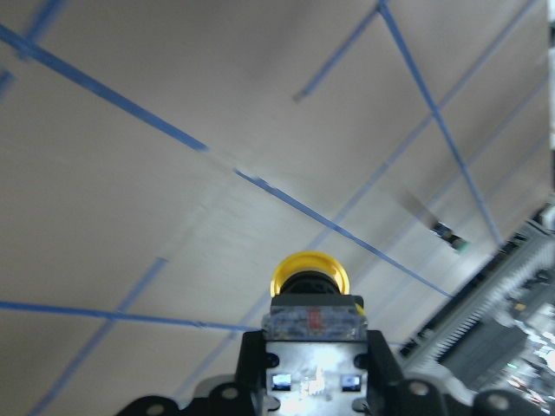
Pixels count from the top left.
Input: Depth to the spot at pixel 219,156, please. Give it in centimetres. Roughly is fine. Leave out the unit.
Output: 44
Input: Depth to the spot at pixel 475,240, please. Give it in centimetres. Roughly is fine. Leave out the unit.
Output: 117
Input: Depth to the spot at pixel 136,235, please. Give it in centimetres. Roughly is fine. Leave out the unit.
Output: 44
